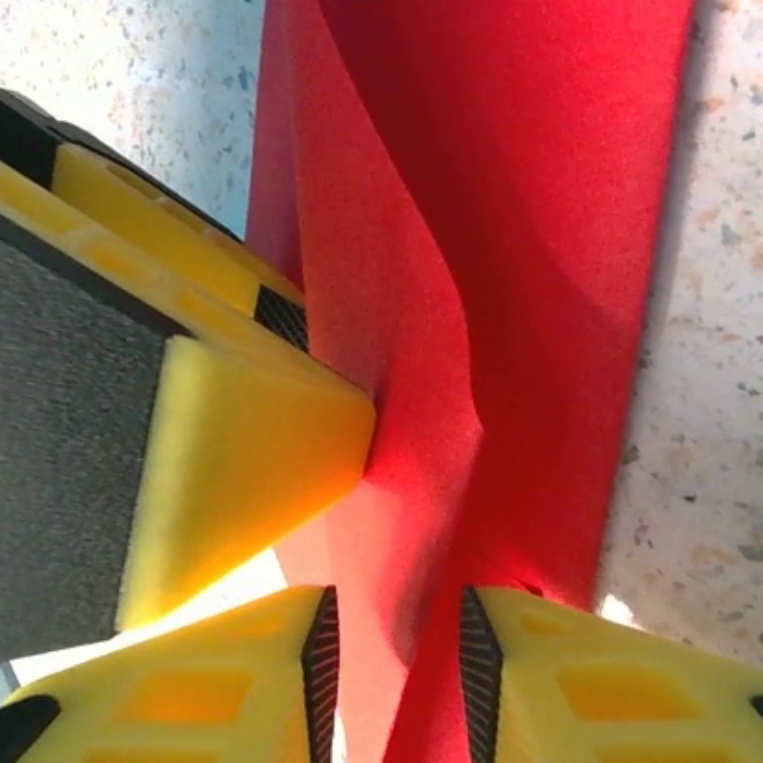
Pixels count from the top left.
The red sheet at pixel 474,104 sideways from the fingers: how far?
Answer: right by 1.1 cm
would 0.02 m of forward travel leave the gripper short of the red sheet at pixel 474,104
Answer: yes
